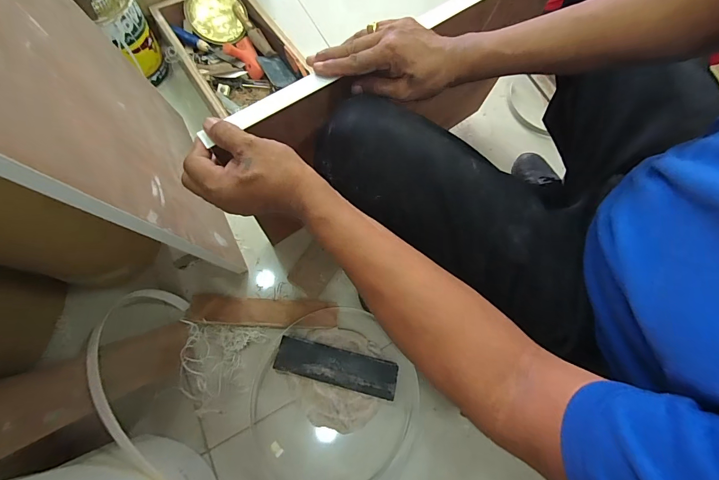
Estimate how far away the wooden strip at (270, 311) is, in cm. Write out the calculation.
Edges: (188, 308), (337, 317)
Real span ≈ 28.6 cm
Span in the image = √((337 - 188)² + (317 - 308)²) = 149 px
Focal length ≈ 360 px
Distance from the camera = focal length × real span / span in the image = 360 × 28.6 / 149 = 69.1 cm
